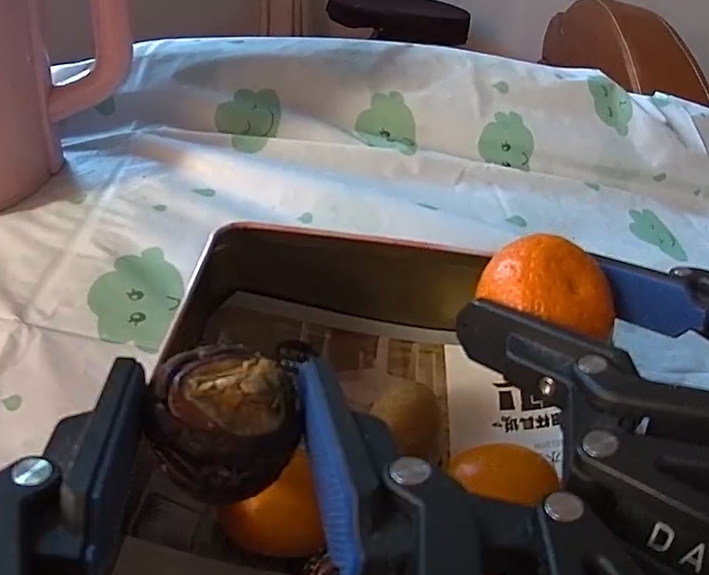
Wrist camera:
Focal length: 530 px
Let me know the depth of the spot at (457, 274). Answer: 8.1 in.
Calculate the distance from the spot at (350, 266) to the dark brown fruit near (223, 422). Answer: 4.5 in.
Estimate how far from the lens the tray near (348, 255) is. Answer: 8.0 in.
i need the depth for the spot at (350, 266) Answer: 8.1 in.
Let me check the distance from the tray near (348, 255) to the spot at (357, 536). Answer: 5.5 in.
the depth at the dark brown fruit near (223, 422)? Answer: 4.0 in.
In the actual world, the spot at (443, 229) is how far from the spot at (635, 114)? Answer: 10.0 in.
What distance is the spot at (635, 114) from the camera at? Answer: 15.3 in.
